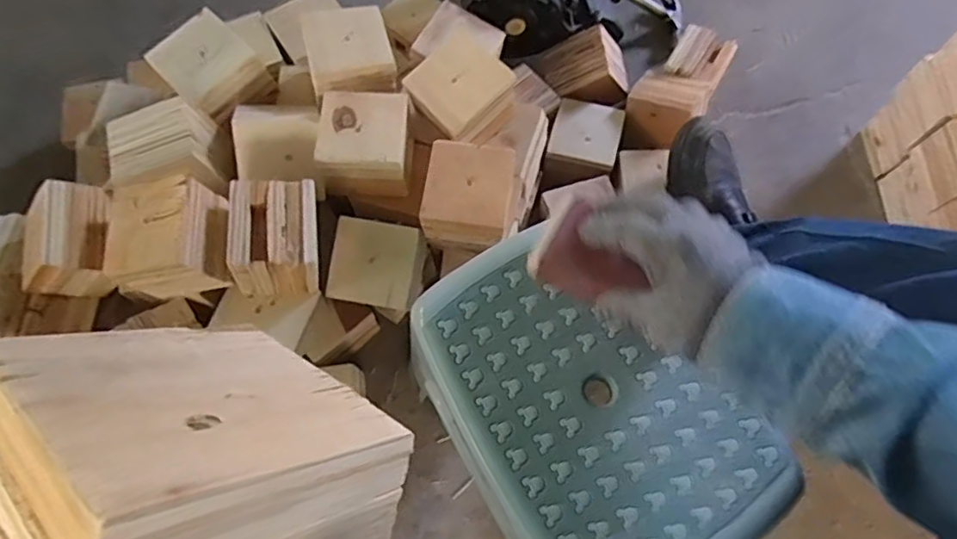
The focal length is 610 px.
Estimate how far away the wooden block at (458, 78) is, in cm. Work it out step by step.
Edges: (429, 54), (495, 120)
Physical size: about 10.7 cm
Size in the image = sqrt((495 - 429)^2 + (120 - 54)^2) = 93 px
Depth = focal length * physical size / size in the image = 610 * 10.7 / 93 = 70.2 cm
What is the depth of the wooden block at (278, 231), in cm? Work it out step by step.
Edges: (272, 180), (272, 298)
Physical size: about 12.3 cm
Size in the image = 298 - 180 = 118 px
Depth = focal length * physical size / size in the image = 610 * 12.3 / 118 = 63.6 cm
